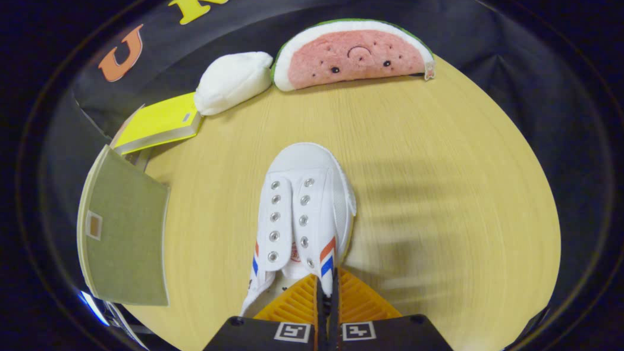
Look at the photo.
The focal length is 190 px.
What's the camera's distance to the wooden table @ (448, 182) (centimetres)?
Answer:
17.5 centimetres
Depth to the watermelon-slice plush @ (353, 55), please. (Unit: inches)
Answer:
9.5 inches
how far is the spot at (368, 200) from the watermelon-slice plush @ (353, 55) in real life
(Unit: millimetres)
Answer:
258 millimetres
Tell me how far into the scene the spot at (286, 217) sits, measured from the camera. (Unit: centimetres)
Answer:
14.9 centimetres
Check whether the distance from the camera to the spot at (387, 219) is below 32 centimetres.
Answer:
yes
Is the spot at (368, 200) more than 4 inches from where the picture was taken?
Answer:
yes
